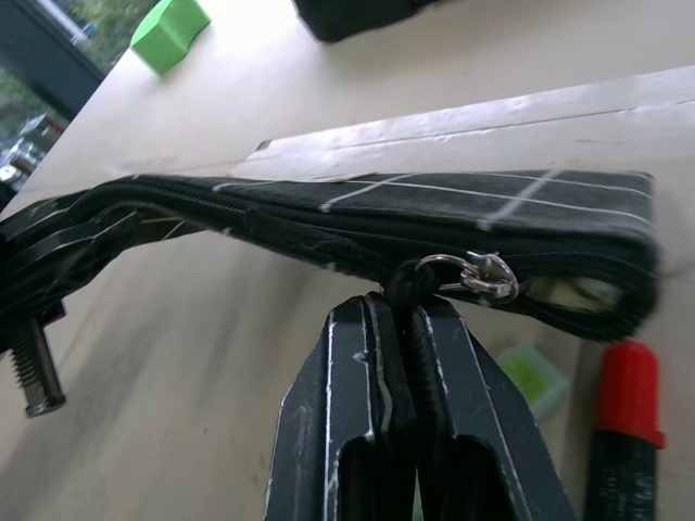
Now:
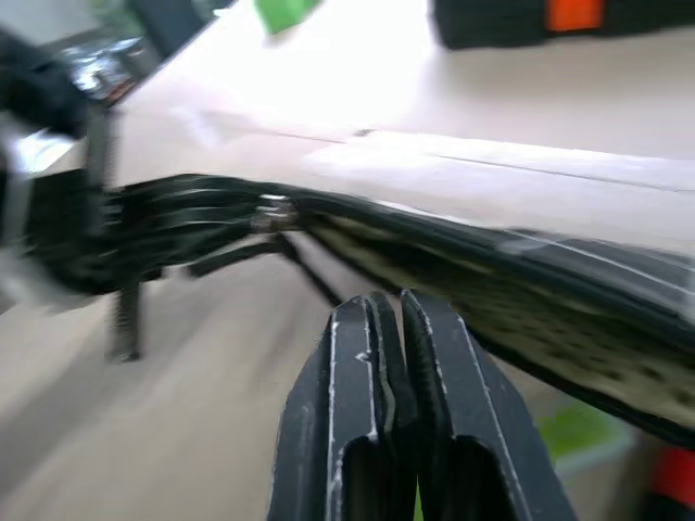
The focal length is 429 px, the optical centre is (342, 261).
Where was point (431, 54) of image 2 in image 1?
[310, 52]
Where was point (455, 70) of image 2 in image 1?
[334, 61]
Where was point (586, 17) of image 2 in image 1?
out of view
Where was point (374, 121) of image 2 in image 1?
[267, 131]
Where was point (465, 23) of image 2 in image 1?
[331, 14]
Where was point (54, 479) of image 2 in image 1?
out of view
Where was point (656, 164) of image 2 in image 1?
[533, 99]
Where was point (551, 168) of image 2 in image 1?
[439, 130]
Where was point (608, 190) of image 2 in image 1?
[496, 136]
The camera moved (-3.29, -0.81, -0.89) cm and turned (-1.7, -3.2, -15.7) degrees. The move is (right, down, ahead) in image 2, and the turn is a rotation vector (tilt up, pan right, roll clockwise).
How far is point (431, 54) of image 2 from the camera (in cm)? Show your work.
Same point in image 1: (310, 52)
Lens distortion: small
With the camera's turn undone = (310, 52) rotated by (1.7, 3.2, 15.7) degrees = (394, 38)
Disparity in x = 394 − 431 = -37 px
Pixels from centre = 394 − 342 = 52 px
Depth = (focal length × move right − pixels from centre × move ahead) ÷ disparity = (429 × (-3.29) − 52 × (-0.89)) ÷ (-37) = (-1411.41 − (-46.28)) ÷ (-37) = -1365.13 ÷ (-37) = 36.9 cm
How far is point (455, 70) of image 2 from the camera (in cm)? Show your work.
Same point in image 1: (334, 61)
Lens distortion: small
With the camera's turn undone = (334, 61) rotated by (1.7, 3.2, 15.7) degrees = (415, 53)
Disparity in x = 415 − 455 = -40 px
Pixels from centre = 415 − 342 = 73 px
Depth = (focal length × move right − pixels from centre × move ahead) ÷ disparity = (429 × (-3.29) − 73 × (-0.89)) ÷ (-40) = (-1411.41 − (-64.97)) ÷ (-40) = -1346.44 ÷ (-40) = 33.7 cm
